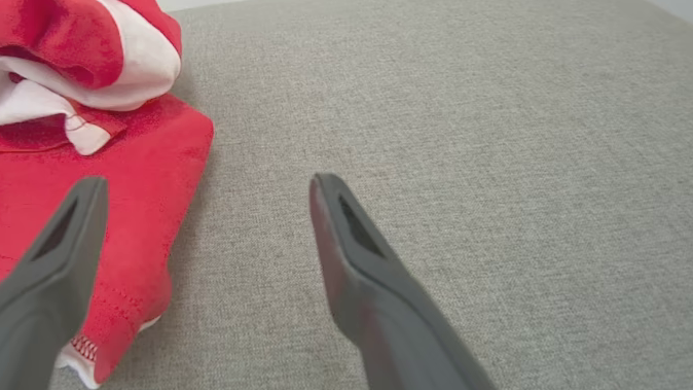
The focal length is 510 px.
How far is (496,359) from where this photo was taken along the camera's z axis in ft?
0.62

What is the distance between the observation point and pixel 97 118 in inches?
7.89

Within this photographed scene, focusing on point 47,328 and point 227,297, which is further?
point 227,297

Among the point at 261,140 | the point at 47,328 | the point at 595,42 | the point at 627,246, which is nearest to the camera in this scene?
the point at 47,328

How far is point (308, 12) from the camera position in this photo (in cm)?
40.5

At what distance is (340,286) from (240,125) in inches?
7.70

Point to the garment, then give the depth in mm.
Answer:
[29, 75], 183 mm

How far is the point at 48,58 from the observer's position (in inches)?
6.91

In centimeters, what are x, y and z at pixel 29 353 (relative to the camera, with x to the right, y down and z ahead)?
(-4.6, 2.4, 6.7)

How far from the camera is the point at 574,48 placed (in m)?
0.35

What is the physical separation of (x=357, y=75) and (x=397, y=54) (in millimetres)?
39

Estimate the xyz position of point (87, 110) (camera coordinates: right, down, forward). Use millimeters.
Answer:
(-111, -37, 200)

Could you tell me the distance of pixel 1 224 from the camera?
17.1cm

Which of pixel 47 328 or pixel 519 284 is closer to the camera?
pixel 47 328

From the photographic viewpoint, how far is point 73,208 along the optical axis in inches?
3.62

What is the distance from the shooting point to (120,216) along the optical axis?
6.73 inches

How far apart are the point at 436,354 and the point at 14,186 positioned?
0.597 feet

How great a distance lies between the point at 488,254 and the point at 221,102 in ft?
0.54
